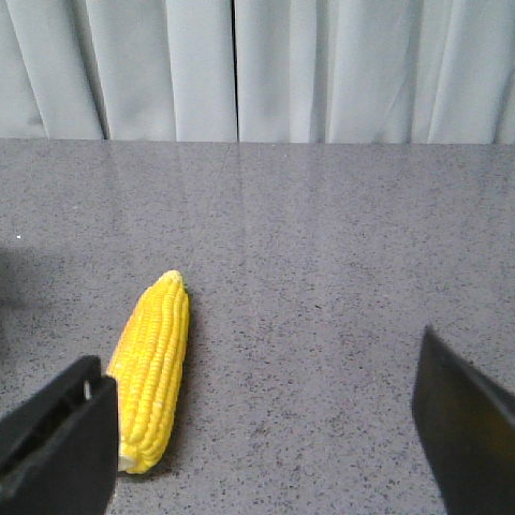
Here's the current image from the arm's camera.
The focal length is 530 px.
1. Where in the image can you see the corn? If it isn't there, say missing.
(155, 370)
